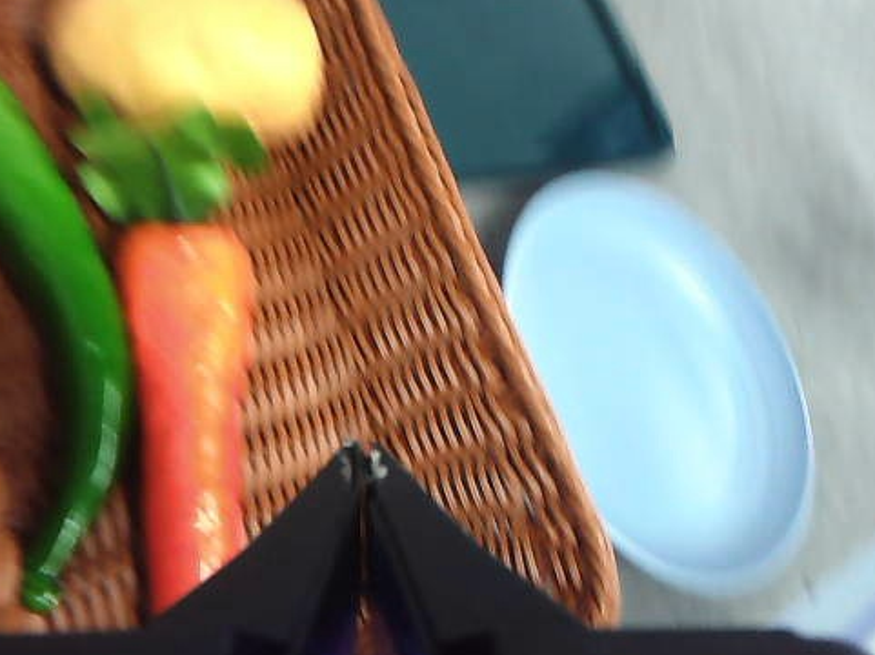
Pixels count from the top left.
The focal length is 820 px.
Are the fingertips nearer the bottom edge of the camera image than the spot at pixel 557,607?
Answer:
No.
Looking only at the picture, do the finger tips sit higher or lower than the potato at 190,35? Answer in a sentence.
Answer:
In the picture, the finger tips appear lower than the potato at 190,35.
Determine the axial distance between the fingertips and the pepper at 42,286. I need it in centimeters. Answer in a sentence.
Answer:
The axial distance from the jaws to the pepper at 42,286 is 11.3 centimeters.
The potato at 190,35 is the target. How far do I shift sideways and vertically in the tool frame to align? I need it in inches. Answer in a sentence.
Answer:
To line the gripper up with the potato at 190,35 in its own frame, it should move 2.2 inches to the left and 2.4 inches up.
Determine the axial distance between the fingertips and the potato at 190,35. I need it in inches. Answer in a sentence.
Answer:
In the pointing direction, the distance still to close between the jaws and the potato at 190,35 is 6.4 inches.
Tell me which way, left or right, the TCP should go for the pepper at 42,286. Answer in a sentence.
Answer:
With the gripper as reference, the pepper at 42,286 sits to the left.
